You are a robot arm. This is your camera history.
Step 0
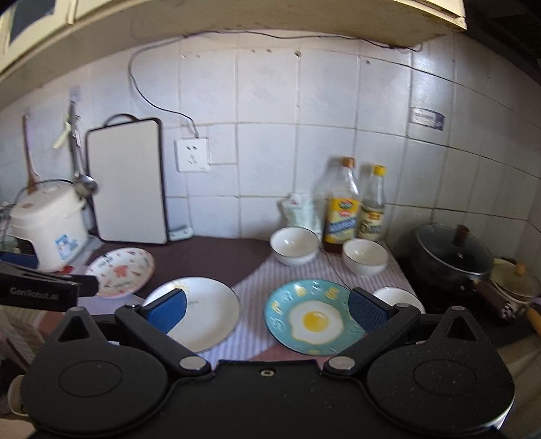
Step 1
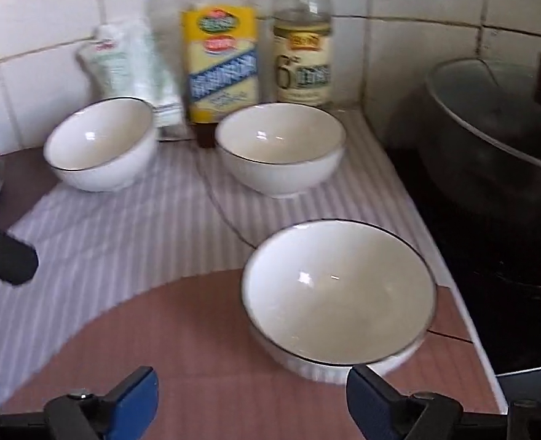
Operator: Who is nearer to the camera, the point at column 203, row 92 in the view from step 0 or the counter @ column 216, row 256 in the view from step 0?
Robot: the point at column 203, row 92 in the view from step 0
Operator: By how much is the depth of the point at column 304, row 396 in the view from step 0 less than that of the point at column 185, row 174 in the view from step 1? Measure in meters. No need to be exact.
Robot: 0.43 m
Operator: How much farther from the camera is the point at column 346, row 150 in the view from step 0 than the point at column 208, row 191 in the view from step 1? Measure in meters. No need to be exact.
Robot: 0.15 m
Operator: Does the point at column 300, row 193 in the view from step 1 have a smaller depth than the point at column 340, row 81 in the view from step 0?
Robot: yes
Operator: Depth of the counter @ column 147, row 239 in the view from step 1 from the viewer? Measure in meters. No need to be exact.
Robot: approx. 0.40 m
